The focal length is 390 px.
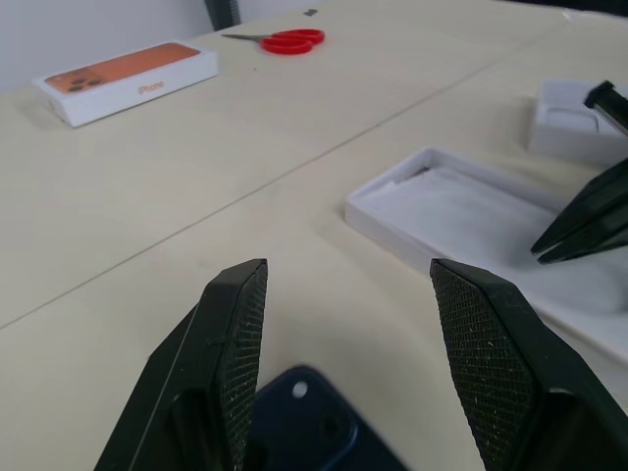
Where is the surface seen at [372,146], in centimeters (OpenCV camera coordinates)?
(4.8, -7.8, 32.8)

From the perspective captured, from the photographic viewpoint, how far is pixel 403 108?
378mm

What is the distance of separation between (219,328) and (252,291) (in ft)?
0.051

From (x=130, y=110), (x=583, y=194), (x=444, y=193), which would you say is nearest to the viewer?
(x=583, y=194)

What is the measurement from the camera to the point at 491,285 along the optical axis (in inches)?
3.01

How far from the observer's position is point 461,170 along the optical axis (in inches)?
11.12

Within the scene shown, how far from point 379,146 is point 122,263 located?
0.711 feet

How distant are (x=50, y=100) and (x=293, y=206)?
0.313 metres

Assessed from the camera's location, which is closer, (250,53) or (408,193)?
(408,193)

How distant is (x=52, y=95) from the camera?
0.382 m

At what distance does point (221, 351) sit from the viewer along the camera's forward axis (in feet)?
0.209

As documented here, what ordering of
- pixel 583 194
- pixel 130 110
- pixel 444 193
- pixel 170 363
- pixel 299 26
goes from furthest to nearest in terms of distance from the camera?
pixel 299 26 > pixel 130 110 > pixel 444 193 > pixel 583 194 > pixel 170 363

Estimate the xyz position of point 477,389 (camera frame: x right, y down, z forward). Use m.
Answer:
(0.031, 0.029, 0.074)

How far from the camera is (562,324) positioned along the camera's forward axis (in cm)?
17.8

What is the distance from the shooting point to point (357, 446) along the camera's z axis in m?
0.141

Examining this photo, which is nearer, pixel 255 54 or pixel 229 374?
pixel 229 374

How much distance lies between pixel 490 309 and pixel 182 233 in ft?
0.729

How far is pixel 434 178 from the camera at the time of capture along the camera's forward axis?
282 millimetres

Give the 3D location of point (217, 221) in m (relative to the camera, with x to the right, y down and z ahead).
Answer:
(-0.067, -0.011, 0.264)

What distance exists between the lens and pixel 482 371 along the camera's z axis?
72mm

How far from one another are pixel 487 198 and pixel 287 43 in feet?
1.263

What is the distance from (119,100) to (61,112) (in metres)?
0.057

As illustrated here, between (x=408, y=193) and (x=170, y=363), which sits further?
(x=408, y=193)
